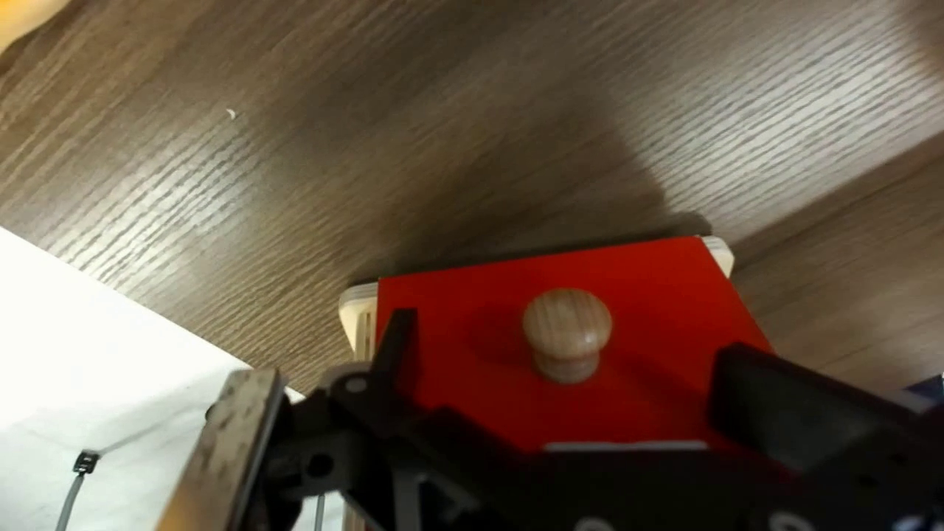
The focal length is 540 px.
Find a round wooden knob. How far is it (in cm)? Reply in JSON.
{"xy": [568, 321], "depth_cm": 15.2}
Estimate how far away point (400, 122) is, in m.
0.176
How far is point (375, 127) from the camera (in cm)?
17.7
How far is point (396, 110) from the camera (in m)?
0.173
